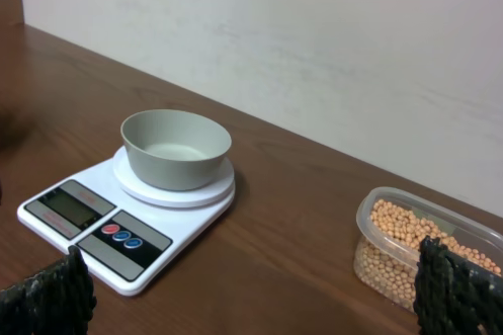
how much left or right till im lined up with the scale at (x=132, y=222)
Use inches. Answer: Left by 4.5 in.
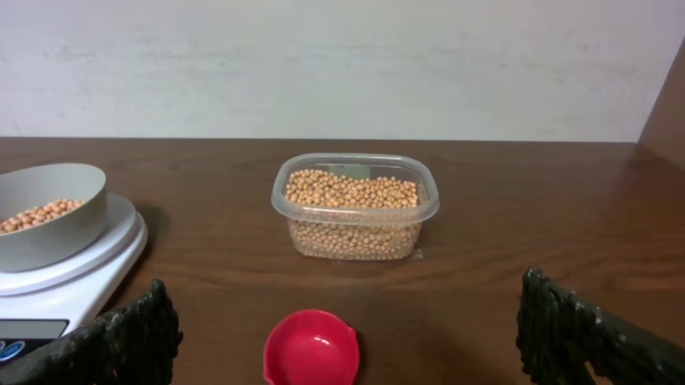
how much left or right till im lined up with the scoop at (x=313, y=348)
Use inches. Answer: Left by 0.8 in.
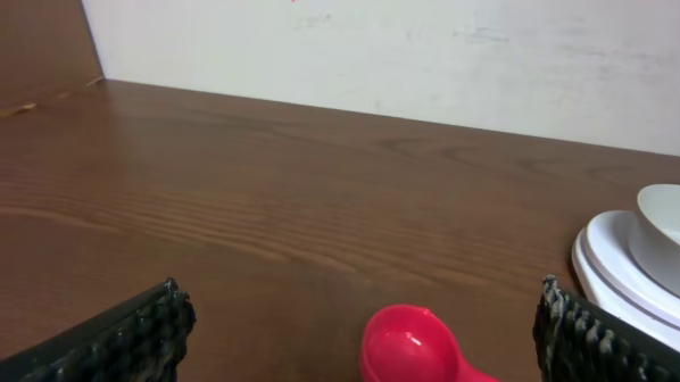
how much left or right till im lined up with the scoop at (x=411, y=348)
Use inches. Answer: Right by 1.2 in.
